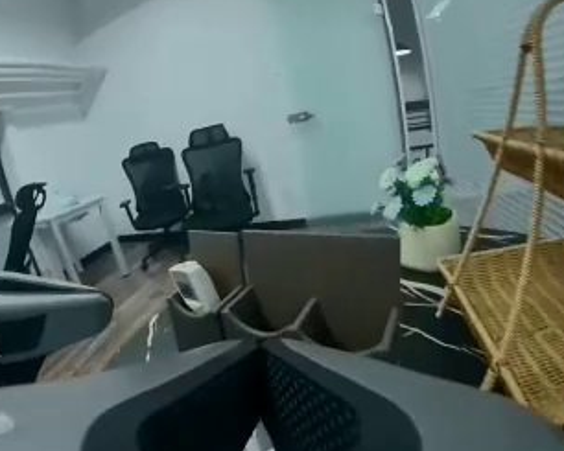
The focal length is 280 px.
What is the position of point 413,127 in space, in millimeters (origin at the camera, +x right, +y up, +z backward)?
(1065, 769, -2049)

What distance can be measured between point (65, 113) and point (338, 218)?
10.120ft

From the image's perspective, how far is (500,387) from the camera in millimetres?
212

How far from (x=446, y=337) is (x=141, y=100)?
2997 millimetres

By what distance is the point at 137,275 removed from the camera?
7.545 feet

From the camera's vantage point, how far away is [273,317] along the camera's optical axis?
0.985 feet

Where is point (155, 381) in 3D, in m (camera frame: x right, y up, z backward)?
(-0.036, -0.046, -0.071)

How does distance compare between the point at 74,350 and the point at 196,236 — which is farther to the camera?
the point at 74,350

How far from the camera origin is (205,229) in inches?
73.73

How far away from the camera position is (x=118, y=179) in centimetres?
279.3

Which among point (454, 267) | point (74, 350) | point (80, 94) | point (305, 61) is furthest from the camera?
point (80, 94)

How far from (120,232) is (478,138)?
138.69 inches

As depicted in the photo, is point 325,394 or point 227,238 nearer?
point 325,394

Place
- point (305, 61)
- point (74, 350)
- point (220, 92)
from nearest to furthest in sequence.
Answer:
point (74, 350) < point (305, 61) < point (220, 92)

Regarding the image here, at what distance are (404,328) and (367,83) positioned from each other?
7.005 ft

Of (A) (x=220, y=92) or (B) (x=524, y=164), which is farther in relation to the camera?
(A) (x=220, y=92)

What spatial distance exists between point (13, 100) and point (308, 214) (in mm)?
3035

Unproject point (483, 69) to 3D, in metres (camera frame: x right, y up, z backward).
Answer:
(0.617, 0.459, -0.667)

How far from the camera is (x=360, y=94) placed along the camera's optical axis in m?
2.030

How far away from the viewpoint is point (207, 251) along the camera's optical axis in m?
0.323

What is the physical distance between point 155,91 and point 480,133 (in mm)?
2816

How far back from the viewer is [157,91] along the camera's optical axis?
7.723 ft

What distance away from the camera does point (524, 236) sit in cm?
43.2
